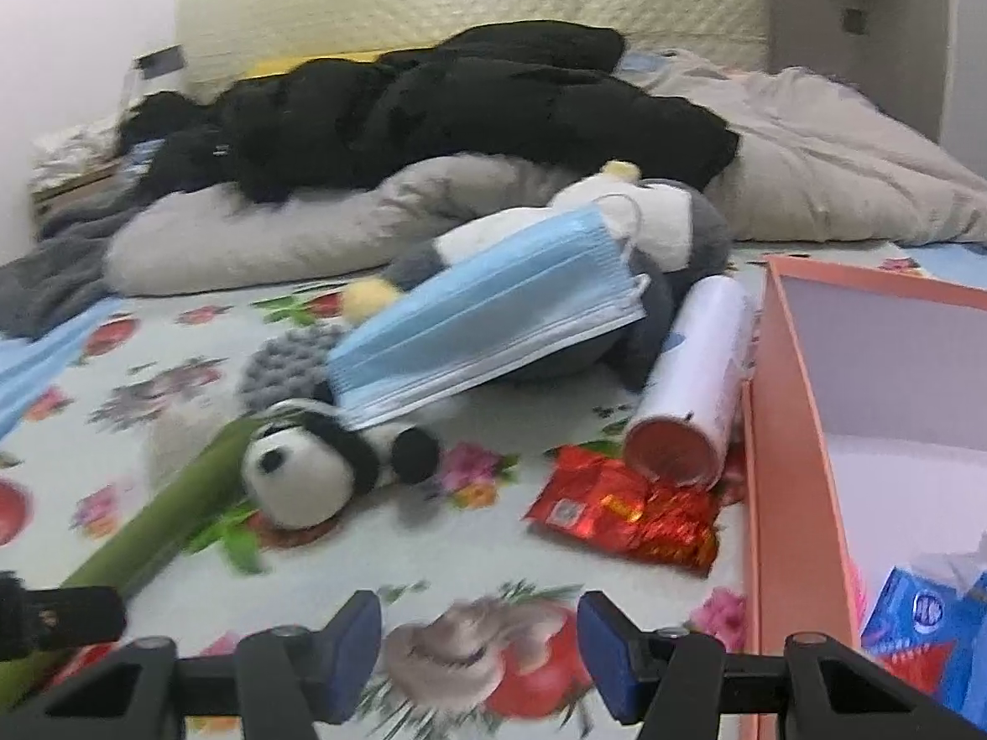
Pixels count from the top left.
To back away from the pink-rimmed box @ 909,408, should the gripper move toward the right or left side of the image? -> left
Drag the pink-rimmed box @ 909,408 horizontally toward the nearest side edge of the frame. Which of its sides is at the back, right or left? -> left
